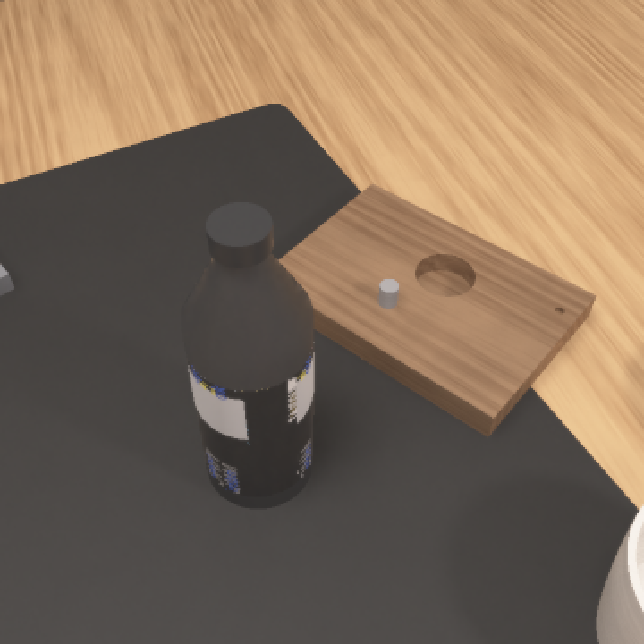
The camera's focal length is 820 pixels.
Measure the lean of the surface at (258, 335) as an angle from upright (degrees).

27

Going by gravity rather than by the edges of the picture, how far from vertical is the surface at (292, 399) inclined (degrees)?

0

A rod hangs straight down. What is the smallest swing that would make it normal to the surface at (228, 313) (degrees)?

62

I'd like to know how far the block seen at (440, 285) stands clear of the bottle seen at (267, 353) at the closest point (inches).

3

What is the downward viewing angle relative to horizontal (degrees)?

49

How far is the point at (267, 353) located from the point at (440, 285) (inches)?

10

